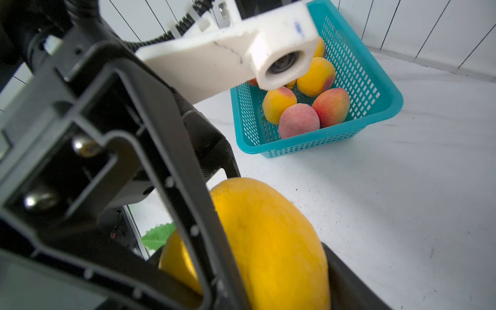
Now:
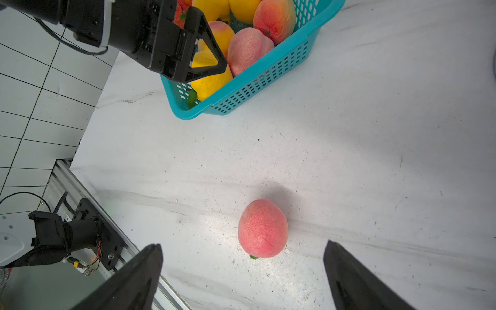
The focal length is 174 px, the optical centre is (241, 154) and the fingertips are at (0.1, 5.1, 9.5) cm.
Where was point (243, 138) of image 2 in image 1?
[282, 184]
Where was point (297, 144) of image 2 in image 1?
[332, 205]
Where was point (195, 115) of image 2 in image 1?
[258, 152]
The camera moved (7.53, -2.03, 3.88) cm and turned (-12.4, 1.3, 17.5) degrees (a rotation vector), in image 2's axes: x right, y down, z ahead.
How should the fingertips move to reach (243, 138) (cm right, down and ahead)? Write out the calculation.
Same point in image 1: (282, 184)
Lens distortion: small
With the camera's turn undone = (282, 184) rotated by (12.4, -1.3, -17.5) degrees = (279, 134)
Disparity in x = 279 - 243 = 36 px
Pixels from centre = 279 - 241 = 38 px
Depth = (focal length × move right - pixels from centre × move ahead) / disparity = (174 × 7.53 - 38 × 3.88) / 36 = (1310.22 - 147.44) / 36 = 1162.78 / 36 = 32.3 cm
Right of the camera ≈ 0.4 cm
Down from the camera ≈ -2.8 cm
Offset = (right, down, depth) - fingertips = (0.4, -2.8, 32.3) - (0.1, 5.1, 9.5) = (0.3, -7.9, 22.8) cm
Would the fingertips close on that exact spot? no
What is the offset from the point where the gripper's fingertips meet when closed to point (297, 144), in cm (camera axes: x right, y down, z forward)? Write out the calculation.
Same point in image 1: (332, 205)
Lens distortion: small
With the camera's turn undone = (332, 205) rotated by (12.4, -1.3, -17.5) degrees = (330, 138)
Disparity in x = 330 - 297 = 33 px
Pixels from centre = 330 - 241 = 89 px
Depth = (focal length × move right - pixels from centre × move ahead) / disparity = (174 × 7.53 - 89 × 3.88) / 33 = (1310.22 - 345.32) / 33 = 964.9 / 33 = 29.2 cm
Right of the camera = (x - centre x) × depth / focal length = (297 - 241) × 29.2 / 174 = 9.4 cm
Down from the camera = (y - centre y) × depth / focal length = (144 - 154) × 29.2 / 174 = -1.7 cm
Offset = (right, down, depth) - fingertips = (9.4, -1.7, 29.2) - (0.1, 5.1, 9.5) = (9.3, -6.8, 19.7) cm
Would the fingertips close on that exact spot? no
